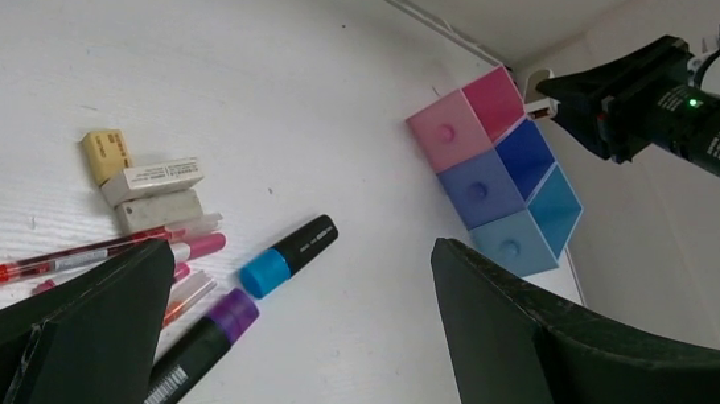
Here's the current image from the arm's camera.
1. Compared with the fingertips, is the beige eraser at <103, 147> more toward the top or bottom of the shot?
Top.
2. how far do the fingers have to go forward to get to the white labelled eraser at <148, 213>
0.113 m.
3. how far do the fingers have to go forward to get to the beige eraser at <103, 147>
0.140 m.
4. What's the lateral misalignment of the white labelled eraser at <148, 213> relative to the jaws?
0.102 m left.
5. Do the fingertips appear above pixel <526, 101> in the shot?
No.
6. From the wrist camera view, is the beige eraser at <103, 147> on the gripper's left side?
Yes.
